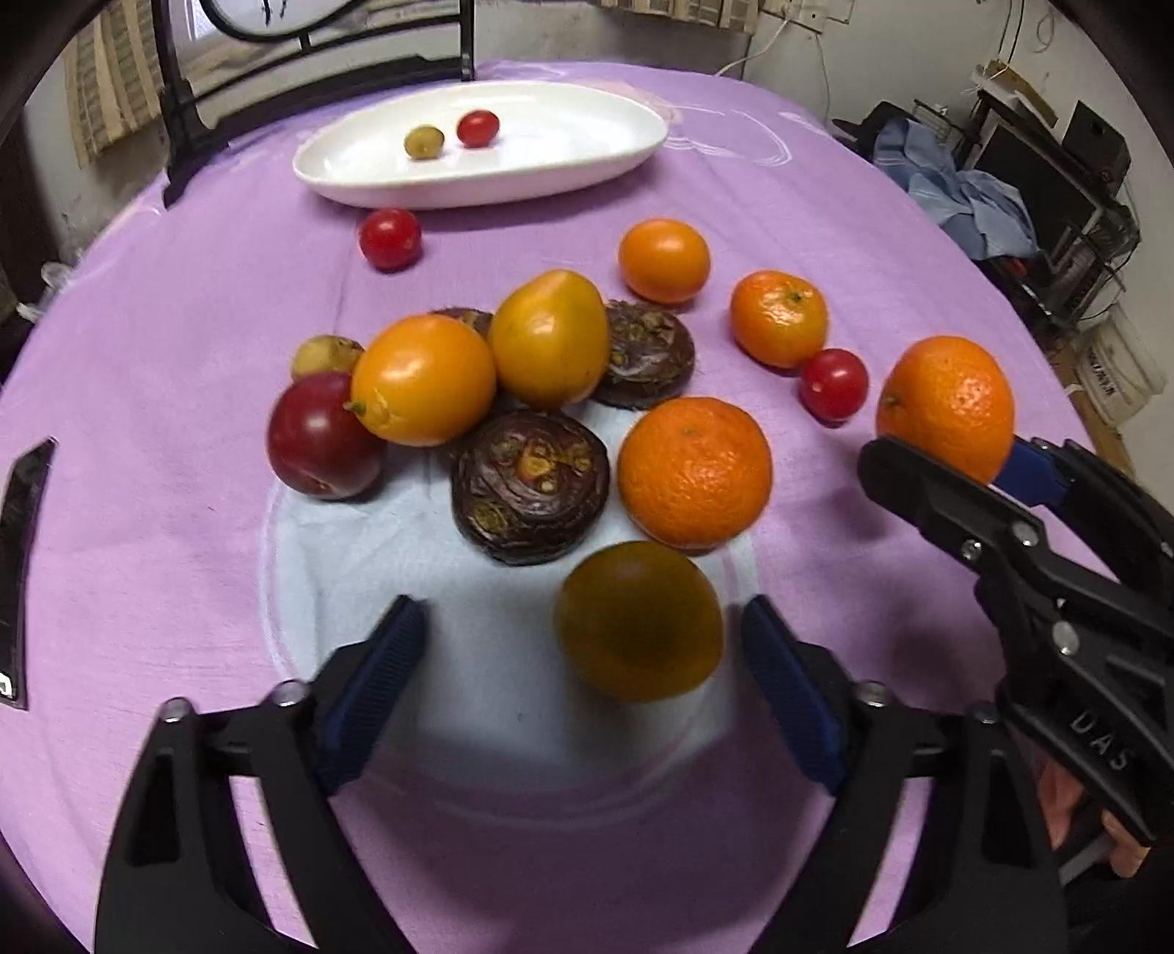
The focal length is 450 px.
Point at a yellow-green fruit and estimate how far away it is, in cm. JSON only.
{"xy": [637, 614], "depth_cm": 8.9}
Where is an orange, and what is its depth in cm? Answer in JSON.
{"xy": [695, 475], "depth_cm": 10.9}
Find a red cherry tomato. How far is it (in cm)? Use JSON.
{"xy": [389, 236], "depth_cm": 16.4}
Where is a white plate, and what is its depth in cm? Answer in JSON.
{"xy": [564, 137], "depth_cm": 26.2}
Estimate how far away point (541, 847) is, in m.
0.088
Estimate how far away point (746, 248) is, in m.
0.212
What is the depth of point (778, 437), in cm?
15.3
